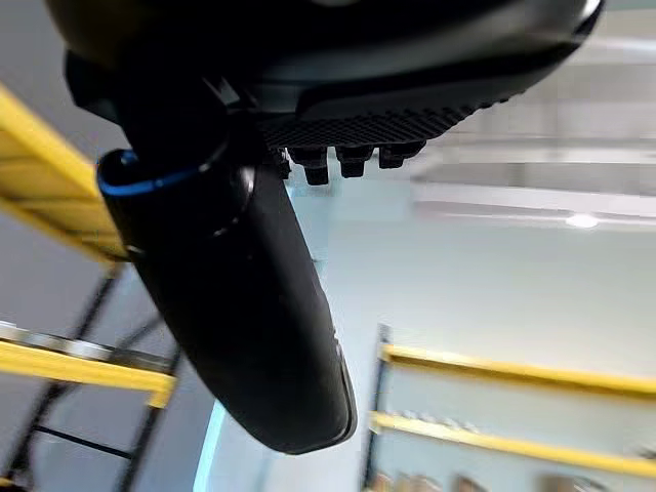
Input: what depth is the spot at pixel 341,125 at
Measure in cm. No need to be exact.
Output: 7 cm.
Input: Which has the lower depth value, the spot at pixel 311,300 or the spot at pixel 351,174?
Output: The spot at pixel 311,300.
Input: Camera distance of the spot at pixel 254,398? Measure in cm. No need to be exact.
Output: 8 cm.
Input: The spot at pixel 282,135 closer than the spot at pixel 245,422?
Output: Yes.
